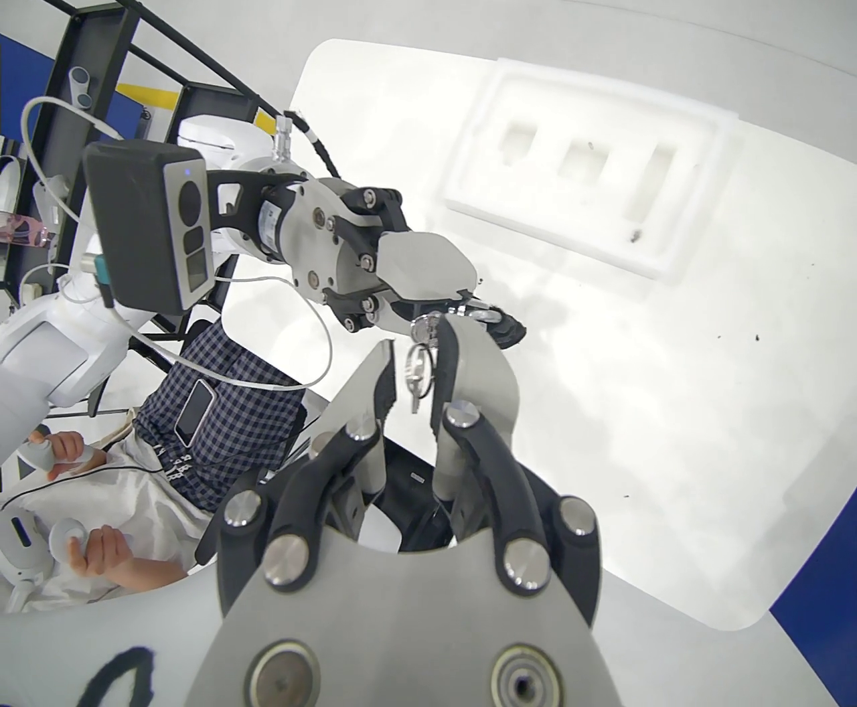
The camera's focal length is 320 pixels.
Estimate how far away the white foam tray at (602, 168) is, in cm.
40.9
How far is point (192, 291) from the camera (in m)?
0.149
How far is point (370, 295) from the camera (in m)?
0.181
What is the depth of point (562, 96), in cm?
39.7
